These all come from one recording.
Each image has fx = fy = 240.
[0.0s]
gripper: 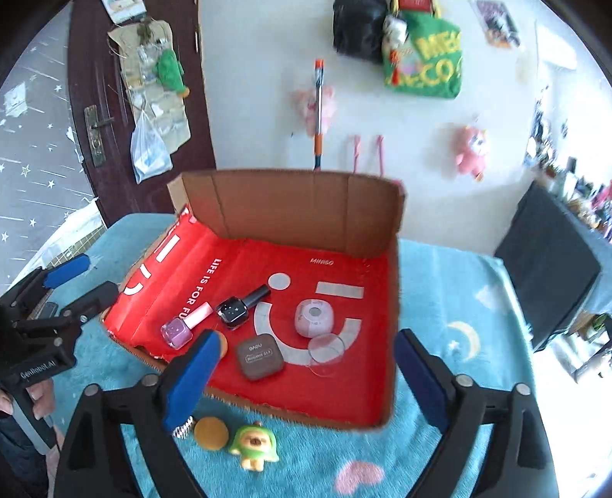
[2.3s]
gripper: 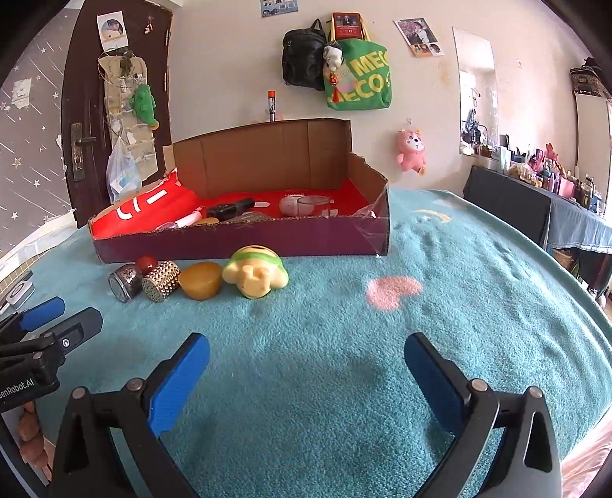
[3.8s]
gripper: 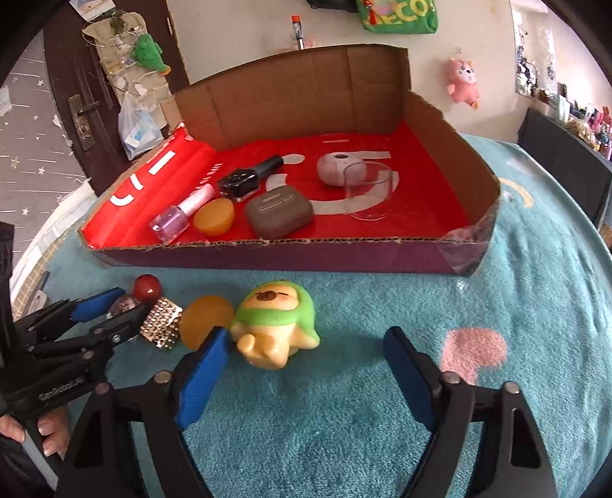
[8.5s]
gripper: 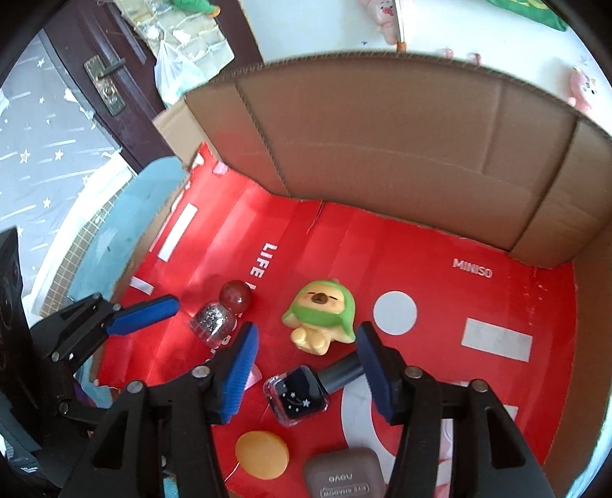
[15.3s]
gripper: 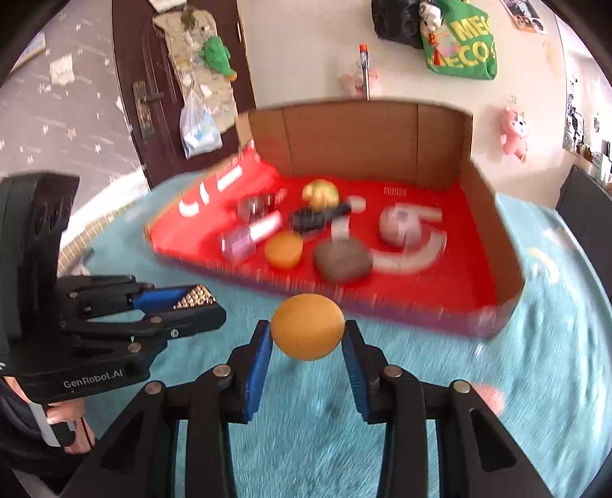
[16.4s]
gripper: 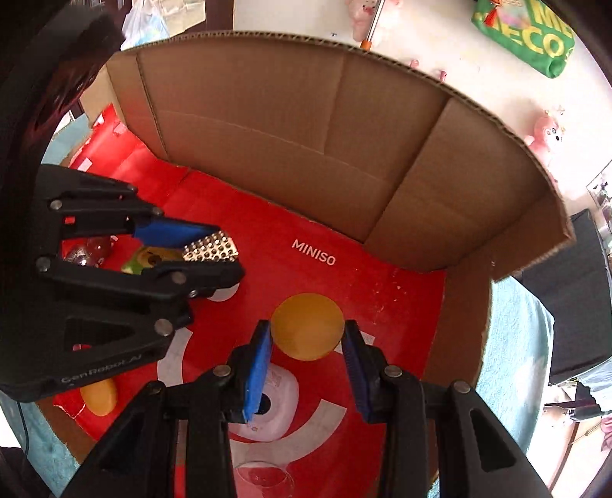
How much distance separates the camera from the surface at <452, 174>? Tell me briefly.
97 millimetres.
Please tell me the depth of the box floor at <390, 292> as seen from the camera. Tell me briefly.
Approximately 171 millimetres.
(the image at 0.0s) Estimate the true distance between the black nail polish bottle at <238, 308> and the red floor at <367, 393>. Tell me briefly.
Just about 180 millimetres.
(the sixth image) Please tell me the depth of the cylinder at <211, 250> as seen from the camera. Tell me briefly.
It's 128 millimetres away.
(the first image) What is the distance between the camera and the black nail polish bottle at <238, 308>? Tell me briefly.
Approximately 275 millimetres.
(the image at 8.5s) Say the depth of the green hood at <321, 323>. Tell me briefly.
128 millimetres, roughly.
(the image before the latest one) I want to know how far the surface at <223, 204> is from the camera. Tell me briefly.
It's 324 millimetres away.
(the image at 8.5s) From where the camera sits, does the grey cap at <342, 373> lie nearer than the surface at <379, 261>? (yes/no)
Yes.
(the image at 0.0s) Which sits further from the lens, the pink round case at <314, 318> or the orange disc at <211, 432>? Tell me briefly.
The pink round case is farther.
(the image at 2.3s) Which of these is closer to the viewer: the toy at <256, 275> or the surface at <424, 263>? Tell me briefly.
The toy at <256, 275>, it seems.
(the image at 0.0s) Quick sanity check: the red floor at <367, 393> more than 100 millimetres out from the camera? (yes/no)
Yes.
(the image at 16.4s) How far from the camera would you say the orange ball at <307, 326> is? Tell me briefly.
Depth: 104 millimetres.
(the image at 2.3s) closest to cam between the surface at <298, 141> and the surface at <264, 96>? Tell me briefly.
The surface at <298, 141> is closest.
